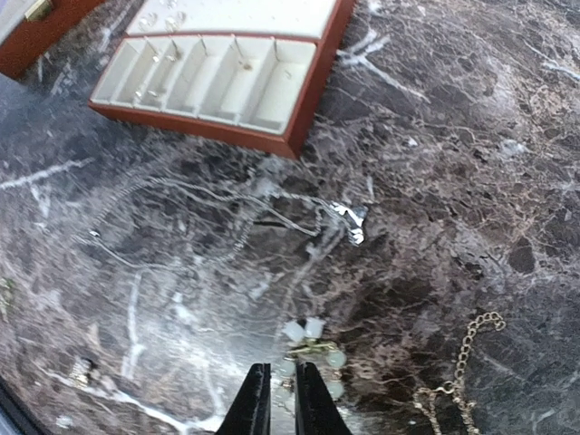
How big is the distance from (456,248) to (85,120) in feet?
0.886

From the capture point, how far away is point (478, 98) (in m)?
0.134

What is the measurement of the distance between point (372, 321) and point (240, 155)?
0.108 metres

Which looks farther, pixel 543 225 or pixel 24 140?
pixel 24 140

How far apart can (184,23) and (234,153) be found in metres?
0.098

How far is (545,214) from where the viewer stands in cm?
11.6

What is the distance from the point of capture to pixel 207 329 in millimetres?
152

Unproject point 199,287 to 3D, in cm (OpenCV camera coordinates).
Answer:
(-4.3, 3.7, 15.8)

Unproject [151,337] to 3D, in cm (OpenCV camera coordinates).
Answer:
(-7.5, 6.9, 16.1)

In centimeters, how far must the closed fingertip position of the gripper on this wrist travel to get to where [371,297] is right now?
6.0

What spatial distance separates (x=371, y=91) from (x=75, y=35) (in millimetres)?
322

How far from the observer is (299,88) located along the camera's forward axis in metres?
0.151

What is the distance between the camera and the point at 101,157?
7.69 inches

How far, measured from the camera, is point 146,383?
0.514 ft

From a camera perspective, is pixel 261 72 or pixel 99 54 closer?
pixel 261 72

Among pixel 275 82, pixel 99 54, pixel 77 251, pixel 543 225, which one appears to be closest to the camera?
pixel 543 225

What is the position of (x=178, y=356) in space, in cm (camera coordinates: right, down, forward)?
(-5.7, 7.7, 15.4)

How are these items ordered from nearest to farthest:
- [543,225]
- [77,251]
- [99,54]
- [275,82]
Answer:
[543,225], [275,82], [77,251], [99,54]

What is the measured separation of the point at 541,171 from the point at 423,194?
0.069 m

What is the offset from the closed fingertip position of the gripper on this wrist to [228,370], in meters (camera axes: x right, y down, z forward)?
(-0.028, 0.026, 0.052)

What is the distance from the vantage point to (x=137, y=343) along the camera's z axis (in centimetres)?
16.2

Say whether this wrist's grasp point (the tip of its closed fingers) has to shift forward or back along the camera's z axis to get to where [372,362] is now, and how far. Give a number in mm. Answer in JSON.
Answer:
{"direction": "forward", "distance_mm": 35}

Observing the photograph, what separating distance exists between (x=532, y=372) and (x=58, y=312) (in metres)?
0.303

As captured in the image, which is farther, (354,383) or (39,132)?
(39,132)

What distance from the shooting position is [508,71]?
0.430 feet

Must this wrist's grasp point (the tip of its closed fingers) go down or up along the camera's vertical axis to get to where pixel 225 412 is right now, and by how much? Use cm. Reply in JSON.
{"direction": "down", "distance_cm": 5.2}

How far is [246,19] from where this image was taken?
6.07 inches
